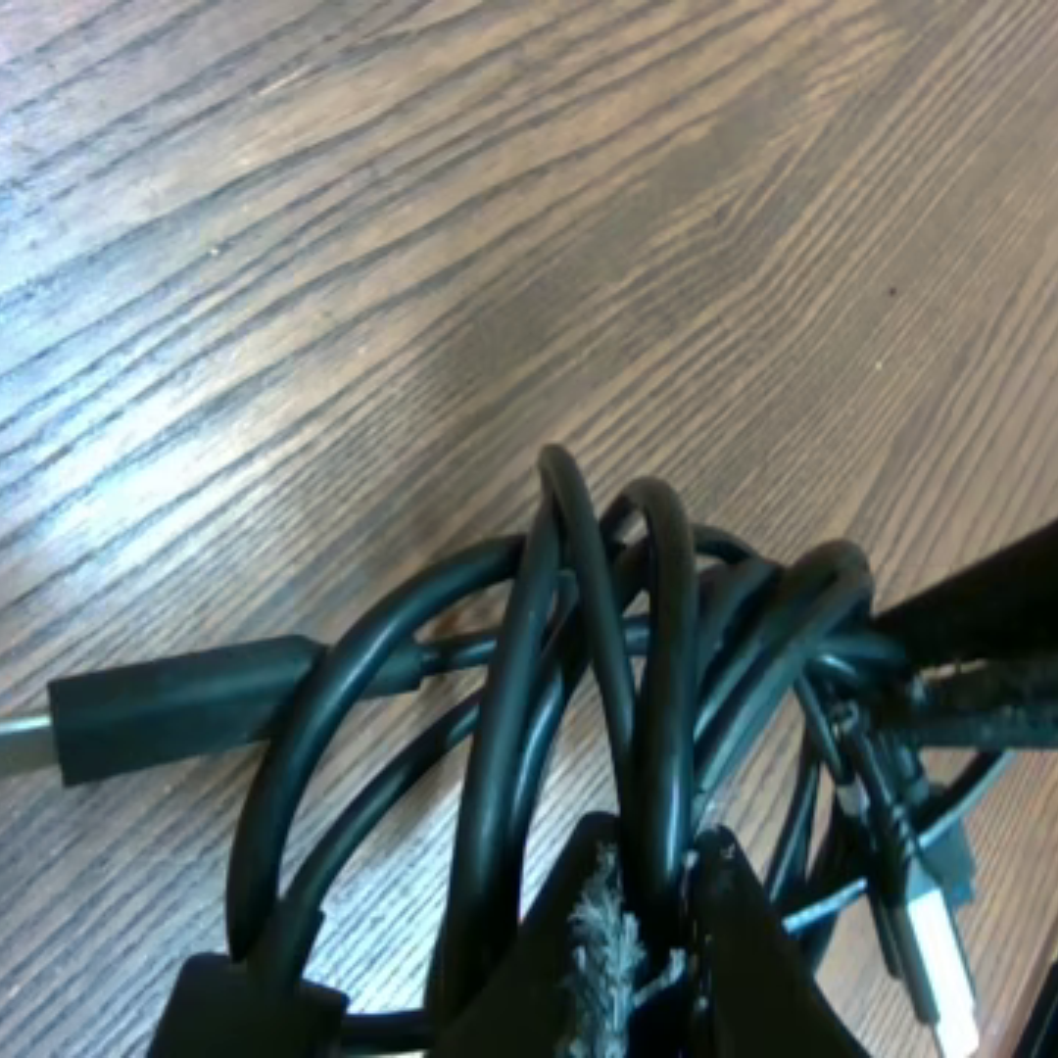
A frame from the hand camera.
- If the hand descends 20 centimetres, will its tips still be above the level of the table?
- Nope.
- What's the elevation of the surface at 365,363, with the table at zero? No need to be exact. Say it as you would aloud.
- Zero centimetres.
